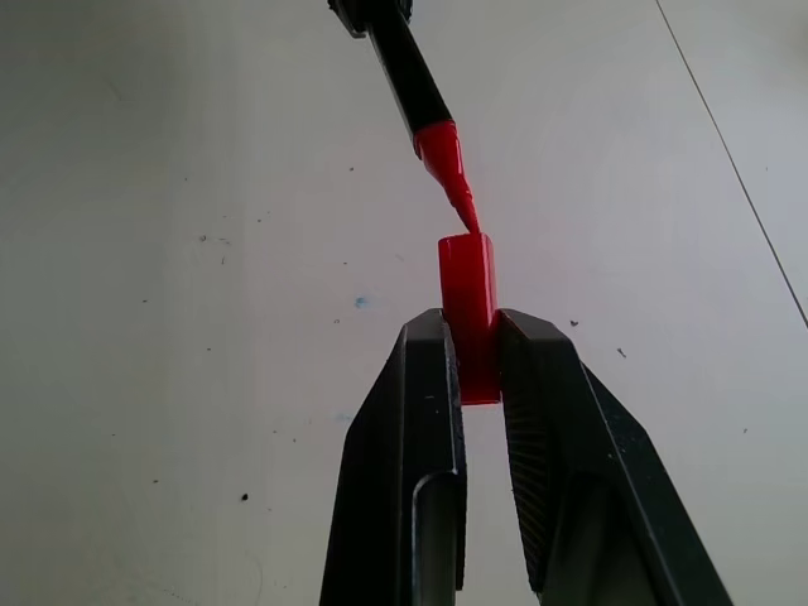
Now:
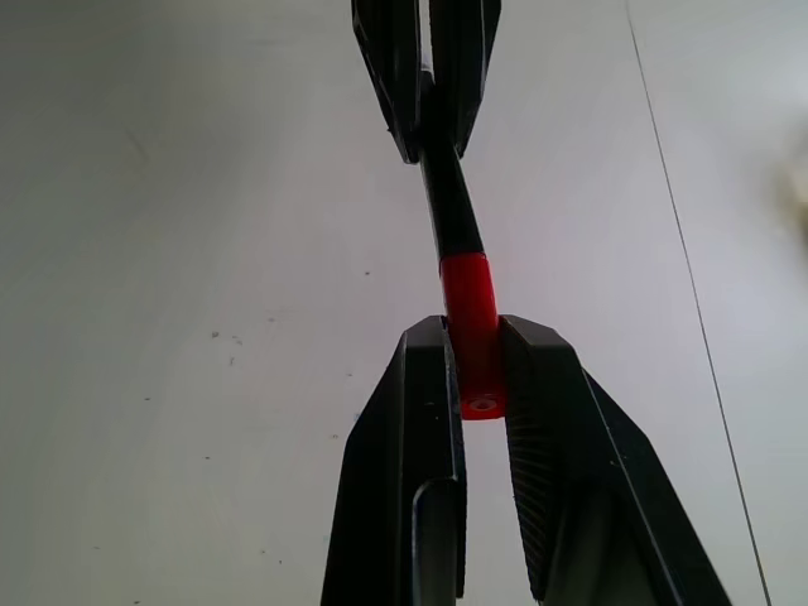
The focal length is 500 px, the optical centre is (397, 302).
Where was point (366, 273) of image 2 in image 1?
[324, 156]
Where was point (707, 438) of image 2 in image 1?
[731, 275]
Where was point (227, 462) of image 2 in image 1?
[209, 337]
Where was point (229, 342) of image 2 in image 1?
[197, 234]
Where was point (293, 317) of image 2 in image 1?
[256, 204]
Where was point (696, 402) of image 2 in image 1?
[712, 242]
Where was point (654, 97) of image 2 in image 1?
out of view
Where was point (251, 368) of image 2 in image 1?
[221, 253]
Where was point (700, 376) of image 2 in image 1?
[713, 217]
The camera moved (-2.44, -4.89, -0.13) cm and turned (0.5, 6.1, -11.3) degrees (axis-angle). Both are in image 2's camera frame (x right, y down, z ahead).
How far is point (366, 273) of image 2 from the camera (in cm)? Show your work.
In image 1: (324, 156)
Lens distortion: small
Without the rotation = (324, 156) rotated by (-0.5, -6.1, 11.3) degrees = (300, 141)
Parallax in y = 141 − 273 = -132 px
Pixels from centre = 141 − 302 = -161 px
Depth = (focal length × move down − pixels from centre × move ahead) / parallax = (500 × (-4.89) − (-161) × (-0.13)) / (-132) = (-2445 − 20.93) / (-132) = -2465.93 / (-132) = 18.7 cm
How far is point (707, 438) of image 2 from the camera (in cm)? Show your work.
In image 1: (731, 275)
Lens distortion: small
Without the rotation = (731, 275) rotated by (-0.5, -6.1, 11.3) degrees = (658, 338)
Parallax in y = 338 − 438 = -100 px
Pixels from centre = 338 − 302 = 36 px
Depth = (focal length × move down − pixels from centre × move ahead) / parallax = (500 × (-4.89) − 36 × (-0.13)) / (-100) = (-2445 − (-4.68)) / (-100) = -2440.32 / (-100) = 24.4 cm
